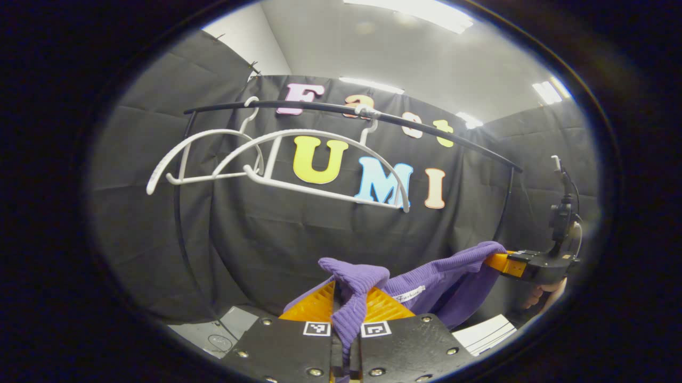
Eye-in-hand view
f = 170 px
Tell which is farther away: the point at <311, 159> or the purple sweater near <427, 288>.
the point at <311, 159>
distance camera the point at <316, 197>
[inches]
39.3in
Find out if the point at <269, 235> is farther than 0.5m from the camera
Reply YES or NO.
YES
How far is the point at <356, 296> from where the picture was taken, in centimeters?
9.7cm
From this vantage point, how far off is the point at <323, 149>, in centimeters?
105.0cm
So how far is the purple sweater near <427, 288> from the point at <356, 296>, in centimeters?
10.4cm
